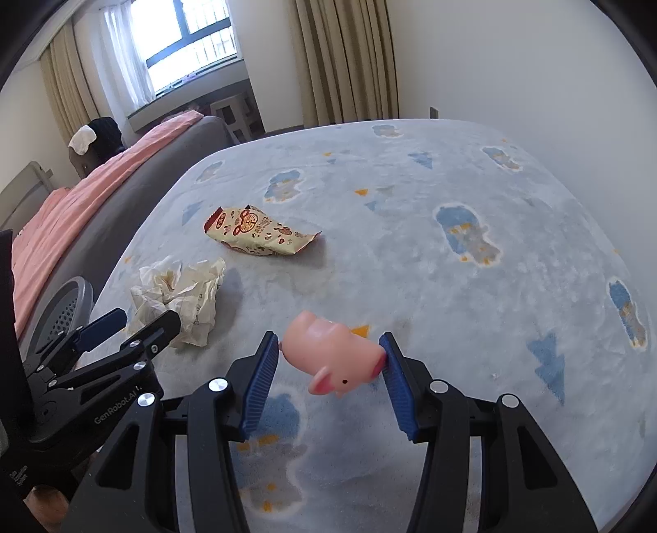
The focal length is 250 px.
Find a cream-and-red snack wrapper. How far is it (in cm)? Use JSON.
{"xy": [259, 234], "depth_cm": 21.4}
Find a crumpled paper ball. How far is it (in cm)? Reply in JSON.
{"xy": [180, 295], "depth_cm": 16.8}
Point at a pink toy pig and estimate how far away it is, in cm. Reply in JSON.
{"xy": [332, 353], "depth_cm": 10.3}
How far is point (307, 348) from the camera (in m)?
0.107
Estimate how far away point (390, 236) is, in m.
0.221
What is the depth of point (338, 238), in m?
0.229
